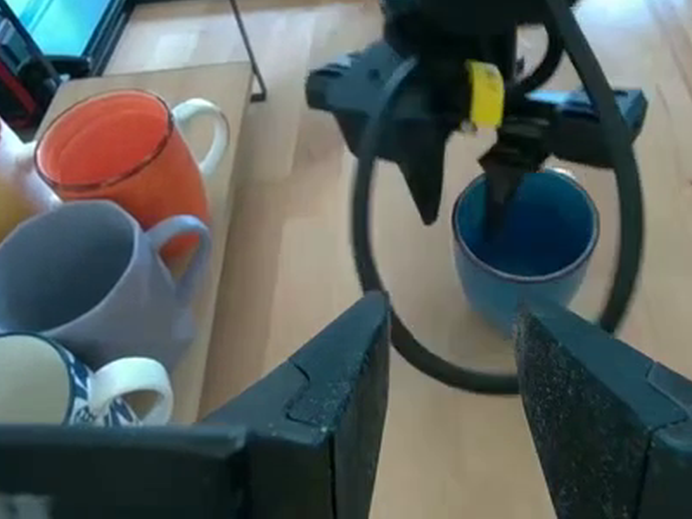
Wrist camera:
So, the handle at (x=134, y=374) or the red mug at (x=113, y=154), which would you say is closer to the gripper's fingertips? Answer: The handle
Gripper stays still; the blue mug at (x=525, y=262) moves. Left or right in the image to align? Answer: Left
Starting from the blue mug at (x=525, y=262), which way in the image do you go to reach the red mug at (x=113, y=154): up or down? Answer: Up
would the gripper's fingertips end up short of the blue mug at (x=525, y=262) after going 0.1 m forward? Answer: Yep
